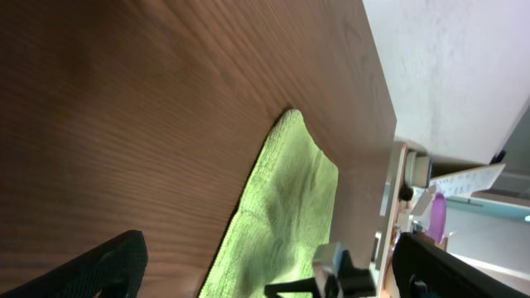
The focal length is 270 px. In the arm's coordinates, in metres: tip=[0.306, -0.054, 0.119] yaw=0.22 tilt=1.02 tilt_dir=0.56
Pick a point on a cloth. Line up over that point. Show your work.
Cloth: at (278, 228)
Where the gripper would land: (89, 183)
Gap right in the image ≈ 0.226 m
Gap up in the image ≈ -0.119 m
Image right, in the arm's axes = (cos(yaw), sin(yaw)) = (cos(0.22), sin(0.22)) = (0.976, 0.218)
Image up, in the arm's axes = (-sin(yaw), cos(yaw)) = (-0.218, 0.976)
Move = gap right · image right + gap up · image up = 0.226 · (0.976, 0.218) + (-0.119) · (-0.218, 0.976) = (0.247, -0.067) m
Goal = tip + move = (0.306, -0.054) + (0.247, -0.067) = (0.553, -0.121) m
Length of the move = √(0.247² + (-0.067)²) = 0.256 m
Lined up before the move (within 0.02 m)? 0.256 ≥ 0.02, so no
